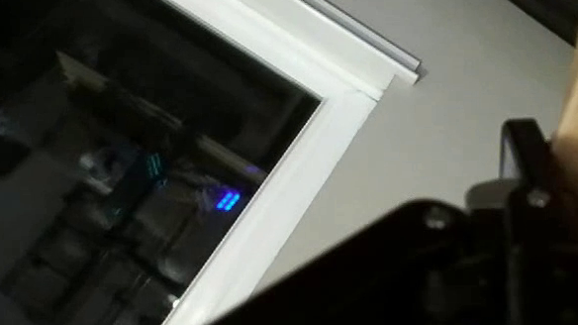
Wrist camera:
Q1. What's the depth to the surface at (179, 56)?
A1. 286 cm from the camera.

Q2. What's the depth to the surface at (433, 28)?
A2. 140 cm from the camera.

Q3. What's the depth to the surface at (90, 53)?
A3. 287 cm from the camera.

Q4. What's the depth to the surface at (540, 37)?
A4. 142 cm from the camera.

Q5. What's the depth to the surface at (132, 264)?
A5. 262 cm from the camera.

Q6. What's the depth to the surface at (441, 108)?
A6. 136 cm from the camera.

